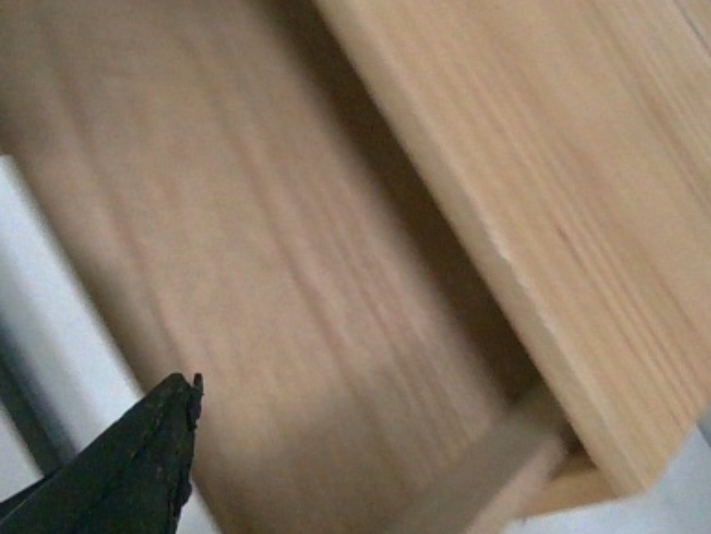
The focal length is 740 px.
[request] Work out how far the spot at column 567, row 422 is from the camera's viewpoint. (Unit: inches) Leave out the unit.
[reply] 9.1
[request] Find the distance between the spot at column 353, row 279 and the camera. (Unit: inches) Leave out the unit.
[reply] 11.0
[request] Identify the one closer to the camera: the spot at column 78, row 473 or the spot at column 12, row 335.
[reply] spot at column 78, row 473
